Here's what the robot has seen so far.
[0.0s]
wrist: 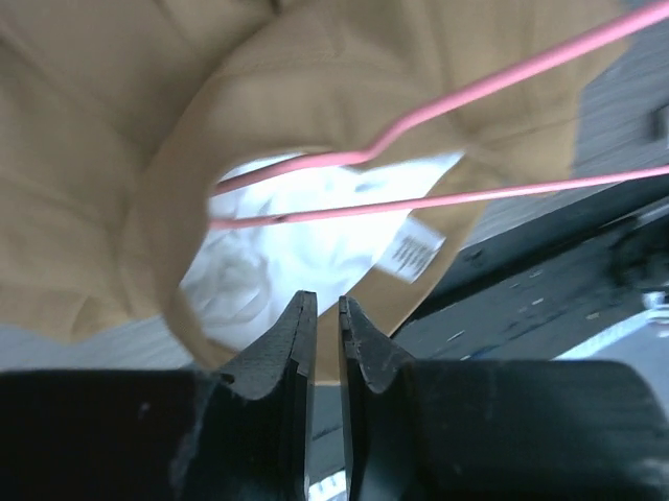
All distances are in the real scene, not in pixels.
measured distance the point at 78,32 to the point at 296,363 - 16 centimetres
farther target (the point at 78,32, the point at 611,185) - The point at 611,185
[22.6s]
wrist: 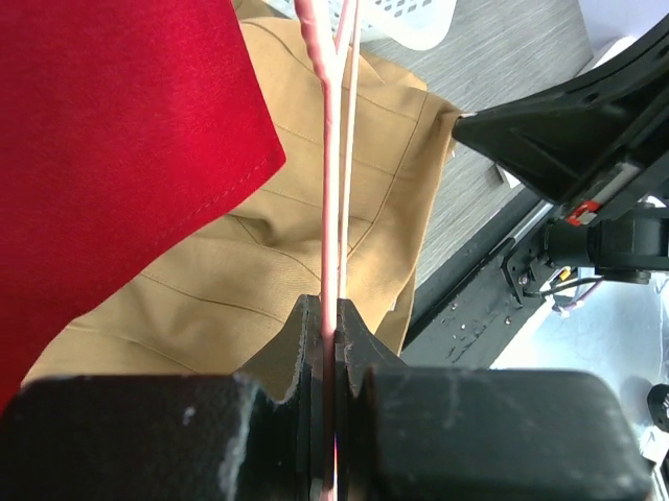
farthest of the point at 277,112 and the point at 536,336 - The point at 536,336
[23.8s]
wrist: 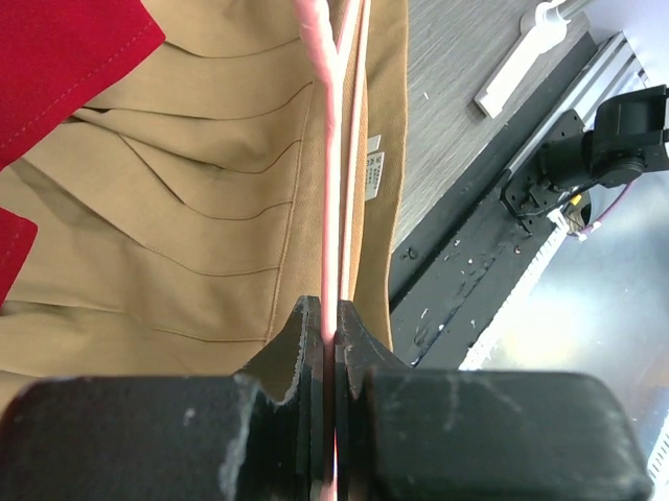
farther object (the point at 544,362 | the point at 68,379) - The point at 544,362
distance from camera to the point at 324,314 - 11 centimetres
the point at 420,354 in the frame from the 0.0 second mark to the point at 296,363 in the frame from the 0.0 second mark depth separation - 25 centimetres
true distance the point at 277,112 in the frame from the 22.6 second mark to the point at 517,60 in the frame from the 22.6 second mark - 38 centimetres
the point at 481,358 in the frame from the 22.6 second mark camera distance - 49 centimetres
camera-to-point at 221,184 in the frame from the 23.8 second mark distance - 31 centimetres
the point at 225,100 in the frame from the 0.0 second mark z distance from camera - 13 centimetres
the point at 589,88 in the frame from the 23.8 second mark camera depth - 61 centimetres
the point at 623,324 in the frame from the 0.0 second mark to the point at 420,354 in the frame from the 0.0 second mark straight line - 25 centimetres
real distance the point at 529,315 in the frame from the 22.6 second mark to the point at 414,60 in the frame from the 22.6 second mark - 35 centimetres
